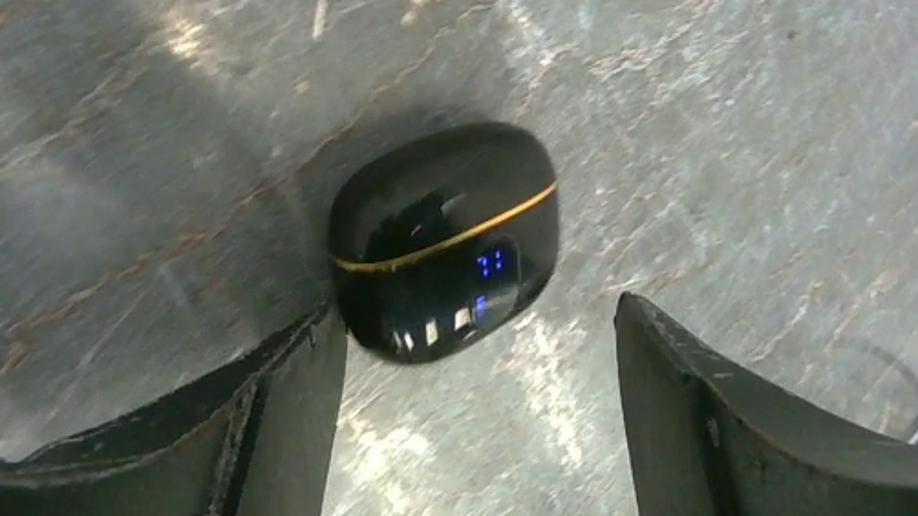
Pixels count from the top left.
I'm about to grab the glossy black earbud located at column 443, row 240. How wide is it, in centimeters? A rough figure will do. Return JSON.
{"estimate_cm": 5}

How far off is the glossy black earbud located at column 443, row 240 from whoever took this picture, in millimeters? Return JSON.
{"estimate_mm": 135}

